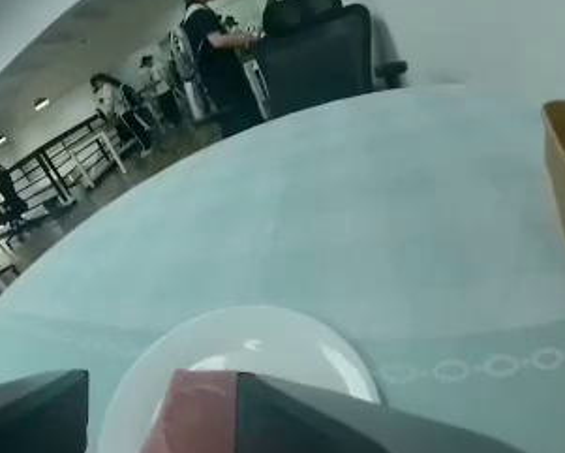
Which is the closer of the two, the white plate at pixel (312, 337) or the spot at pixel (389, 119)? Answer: The white plate at pixel (312, 337).
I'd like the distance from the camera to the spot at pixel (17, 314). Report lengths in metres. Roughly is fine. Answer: ~0.26 m.
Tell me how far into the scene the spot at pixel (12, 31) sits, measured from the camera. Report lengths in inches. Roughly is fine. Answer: ~75 in.
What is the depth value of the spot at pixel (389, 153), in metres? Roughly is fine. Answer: ~0.35 m.
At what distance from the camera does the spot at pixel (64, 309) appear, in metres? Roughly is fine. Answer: ~0.25 m.
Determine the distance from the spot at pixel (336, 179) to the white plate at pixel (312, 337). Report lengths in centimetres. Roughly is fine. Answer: ~20 cm.
